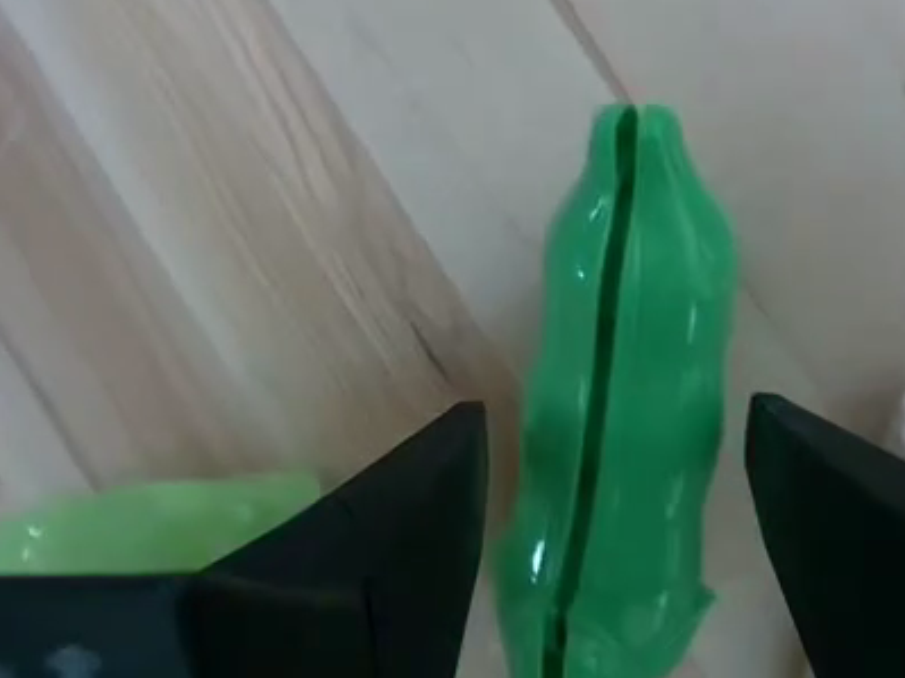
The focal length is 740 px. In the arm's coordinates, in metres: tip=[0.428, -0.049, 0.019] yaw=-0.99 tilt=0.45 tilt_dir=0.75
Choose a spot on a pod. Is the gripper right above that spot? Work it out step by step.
Pod: at (611, 386)
Spot straight below the gripper: (613, 430)
Error right in the image ≈ -0.001 m
Error up in the image ≈ 0.006 m
Image right, in the arm's axes = (cos(yaw), sin(yaw)) = (cos(-0.99), sin(-0.99)) = (0.549, -0.836)
Image up, in the arm's axes = (-sin(yaw), cos(yaw)) = (0.836, 0.549)
Move = error right × image right + error up × image up = -0.001 × (0.549, -0.836) + 0.006 × (0.836, 0.549) = (0.004, 0.004) m
Goal = tip + move = (0.428, -0.049) + (0.004, 0.004) = (0.432, -0.045) m
Length of the move = √(0.004² + 0.004²) = 0.006 m
Lined up (within 0.02 m)? 0.006 < 0.02, so yes
